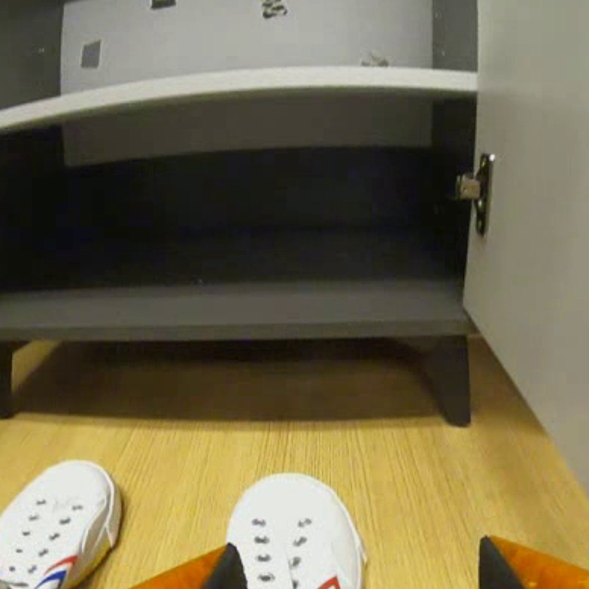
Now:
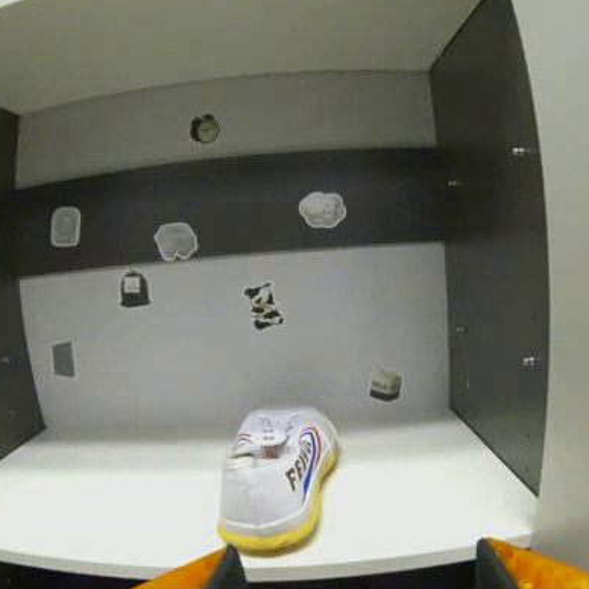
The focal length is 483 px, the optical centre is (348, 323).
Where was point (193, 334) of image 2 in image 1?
[208, 26]
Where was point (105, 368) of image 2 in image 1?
[125, 58]
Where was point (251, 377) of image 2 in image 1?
[254, 51]
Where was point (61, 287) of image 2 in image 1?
[100, 4]
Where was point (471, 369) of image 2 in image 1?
[443, 44]
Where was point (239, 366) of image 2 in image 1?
[244, 46]
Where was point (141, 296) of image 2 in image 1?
[169, 1]
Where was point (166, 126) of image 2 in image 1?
out of view
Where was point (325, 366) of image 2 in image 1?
[320, 55]
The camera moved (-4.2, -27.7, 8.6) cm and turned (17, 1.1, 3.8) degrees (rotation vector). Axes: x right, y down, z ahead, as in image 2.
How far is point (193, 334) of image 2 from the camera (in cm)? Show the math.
Match in image 1: (208, 26)
Lens distortion: too large to triangulate
Depth ≈ 52.6 cm
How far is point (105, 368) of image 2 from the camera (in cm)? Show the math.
Match in image 1: (125, 58)
Lens distortion: too large to triangulate
Depth ≈ 51.4 cm
